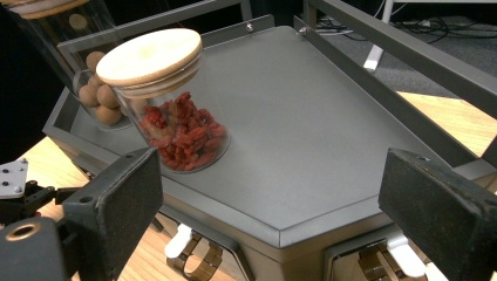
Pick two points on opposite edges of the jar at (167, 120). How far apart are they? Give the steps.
True span ≈ 10.2 cm
Edges: (143, 35), (182, 171)
Apparent span = sqrt((182 - 143)^2 + (171 - 35)^2) = 141 px
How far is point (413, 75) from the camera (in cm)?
137.3
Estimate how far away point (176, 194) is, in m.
0.16
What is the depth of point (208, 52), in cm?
34.0
